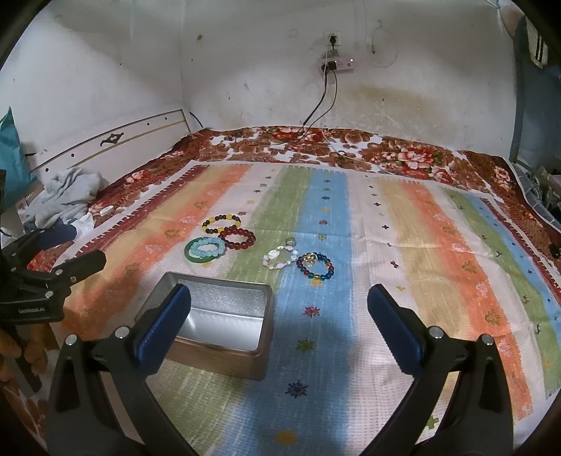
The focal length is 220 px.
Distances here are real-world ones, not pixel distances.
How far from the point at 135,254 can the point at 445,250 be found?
0.656 m

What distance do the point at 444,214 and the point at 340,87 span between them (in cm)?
83.1

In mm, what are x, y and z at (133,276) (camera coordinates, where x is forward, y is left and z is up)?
(318, 268, -90)

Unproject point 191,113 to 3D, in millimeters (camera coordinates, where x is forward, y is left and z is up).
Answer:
(1223, 605, 768)

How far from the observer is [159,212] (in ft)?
1.726

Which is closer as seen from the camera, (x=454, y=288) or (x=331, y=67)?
(x=454, y=288)

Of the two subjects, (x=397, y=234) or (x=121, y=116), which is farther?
(x=121, y=116)

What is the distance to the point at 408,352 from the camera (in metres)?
0.061

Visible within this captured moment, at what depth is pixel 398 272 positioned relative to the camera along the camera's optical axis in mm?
331

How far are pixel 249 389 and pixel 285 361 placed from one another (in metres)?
0.055

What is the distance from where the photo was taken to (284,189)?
0.618m

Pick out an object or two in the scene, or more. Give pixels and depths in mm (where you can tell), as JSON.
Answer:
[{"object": "headboard", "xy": [116, 144], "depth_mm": 769}, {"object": "wall socket", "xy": [335, 65], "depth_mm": 787}, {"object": "flowered bedspread", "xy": [403, 154], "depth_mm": 825}, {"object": "green bangle", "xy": [205, 249]}, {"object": "striped cloth", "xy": [421, 246], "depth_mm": 385}]

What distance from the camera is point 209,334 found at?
248mm

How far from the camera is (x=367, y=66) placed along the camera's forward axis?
808 mm

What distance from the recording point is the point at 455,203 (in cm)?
55.1

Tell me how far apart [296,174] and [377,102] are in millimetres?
679

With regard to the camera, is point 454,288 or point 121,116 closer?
point 454,288

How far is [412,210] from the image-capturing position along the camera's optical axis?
1.660 ft
